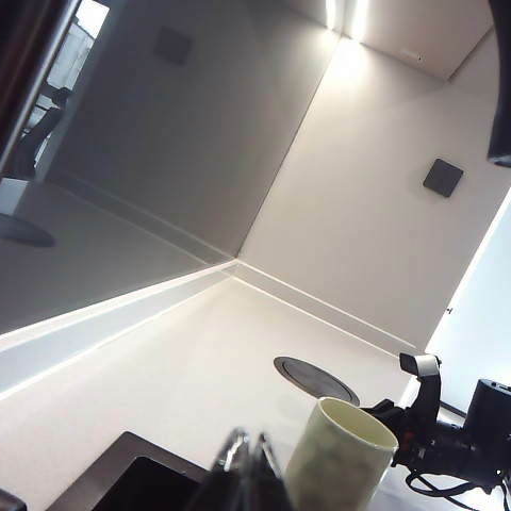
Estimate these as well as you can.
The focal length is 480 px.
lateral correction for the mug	Right.
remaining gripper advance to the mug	8.9 inches.
